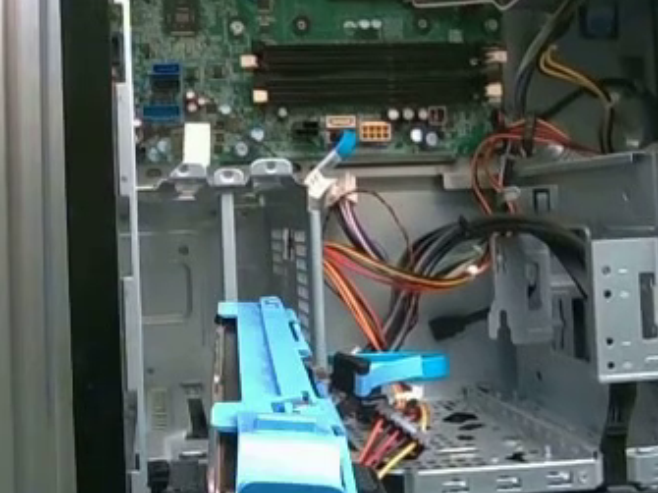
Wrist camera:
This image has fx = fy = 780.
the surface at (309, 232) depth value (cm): 33.6
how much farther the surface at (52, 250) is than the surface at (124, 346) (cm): 15.8
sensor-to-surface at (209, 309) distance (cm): 47.0
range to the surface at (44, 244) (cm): 45.3
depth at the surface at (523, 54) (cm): 49.5
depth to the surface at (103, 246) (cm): 28.9
